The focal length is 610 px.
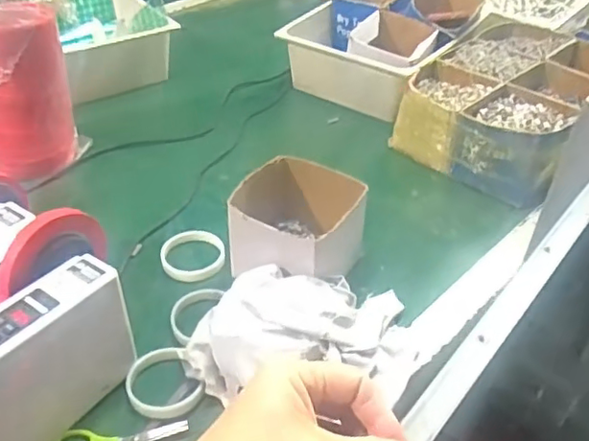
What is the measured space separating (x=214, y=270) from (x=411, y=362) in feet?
0.949

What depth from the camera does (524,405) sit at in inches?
20.90

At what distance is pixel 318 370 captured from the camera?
0.267 m

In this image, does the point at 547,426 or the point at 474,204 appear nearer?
the point at 547,426

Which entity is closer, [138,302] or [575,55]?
[138,302]

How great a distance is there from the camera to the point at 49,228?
60.7 centimetres

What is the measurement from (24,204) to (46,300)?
18.4 centimetres

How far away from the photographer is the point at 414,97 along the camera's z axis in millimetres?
952

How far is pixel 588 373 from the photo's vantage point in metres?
0.520

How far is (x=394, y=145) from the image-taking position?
3.362 ft

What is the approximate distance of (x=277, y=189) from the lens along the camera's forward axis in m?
0.807

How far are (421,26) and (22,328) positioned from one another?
89.5cm

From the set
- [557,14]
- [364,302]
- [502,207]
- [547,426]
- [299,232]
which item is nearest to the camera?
[547,426]

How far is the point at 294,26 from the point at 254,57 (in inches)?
4.71

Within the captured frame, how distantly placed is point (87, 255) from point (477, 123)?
58.4cm

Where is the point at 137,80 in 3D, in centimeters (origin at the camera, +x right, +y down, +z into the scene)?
(-29.9, -26.8, 115.3)

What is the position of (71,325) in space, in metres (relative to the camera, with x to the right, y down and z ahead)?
(-0.241, 0.113, 0.653)

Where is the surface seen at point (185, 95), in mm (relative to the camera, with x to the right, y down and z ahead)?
(-209, -241, 1163)

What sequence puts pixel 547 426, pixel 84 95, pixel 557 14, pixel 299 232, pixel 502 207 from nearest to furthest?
pixel 547 426 < pixel 299 232 < pixel 502 207 < pixel 84 95 < pixel 557 14

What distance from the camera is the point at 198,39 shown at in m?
1.362

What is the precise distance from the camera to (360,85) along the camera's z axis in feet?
3.447

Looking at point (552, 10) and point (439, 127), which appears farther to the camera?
point (552, 10)

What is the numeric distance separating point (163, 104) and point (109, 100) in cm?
9.9
